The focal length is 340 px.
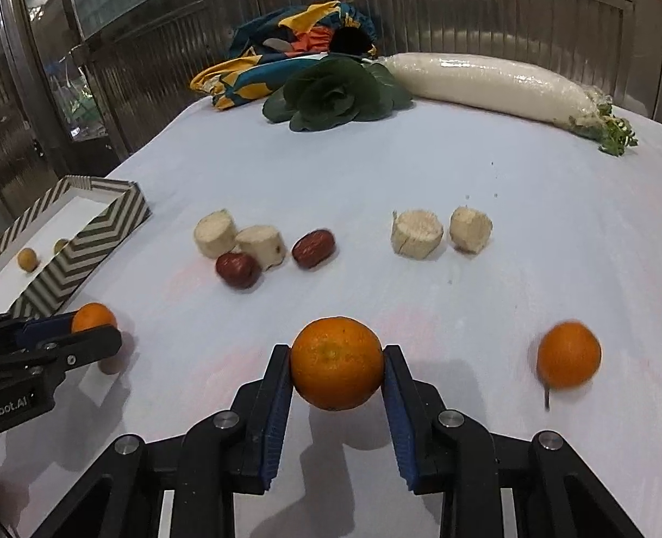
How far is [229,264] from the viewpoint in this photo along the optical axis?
0.20 metres

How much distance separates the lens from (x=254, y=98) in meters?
0.48

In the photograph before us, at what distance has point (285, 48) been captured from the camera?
0.52m

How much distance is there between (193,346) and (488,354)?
159mm

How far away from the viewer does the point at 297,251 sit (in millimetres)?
201

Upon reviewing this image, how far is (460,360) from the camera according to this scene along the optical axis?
0.490ft

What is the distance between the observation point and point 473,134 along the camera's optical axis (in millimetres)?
305

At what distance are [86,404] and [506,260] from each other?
27.6 cm

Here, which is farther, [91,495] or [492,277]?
[492,277]

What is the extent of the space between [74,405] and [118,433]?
0.05 metres

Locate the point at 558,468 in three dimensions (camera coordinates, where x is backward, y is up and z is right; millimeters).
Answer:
(-53, -45, 52)

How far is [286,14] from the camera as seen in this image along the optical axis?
483 millimetres

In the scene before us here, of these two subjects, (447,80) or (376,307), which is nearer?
(376,307)

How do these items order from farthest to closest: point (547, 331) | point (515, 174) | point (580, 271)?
point (515, 174) → point (580, 271) → point (547, 331)

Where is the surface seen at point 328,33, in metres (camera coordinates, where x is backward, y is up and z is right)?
(-0.455, 0.390, -0.004)

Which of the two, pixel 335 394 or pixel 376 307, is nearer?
pixel 335 394

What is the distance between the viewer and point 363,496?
11.3 centimetres

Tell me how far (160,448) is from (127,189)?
26.3 centimetres

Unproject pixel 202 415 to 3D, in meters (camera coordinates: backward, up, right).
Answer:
(-0.147, -0.073, -0.064)

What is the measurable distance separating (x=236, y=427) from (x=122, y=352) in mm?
153

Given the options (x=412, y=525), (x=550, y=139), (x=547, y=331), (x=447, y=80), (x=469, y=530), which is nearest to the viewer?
(x=469, y=530)

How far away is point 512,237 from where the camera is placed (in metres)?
0.20
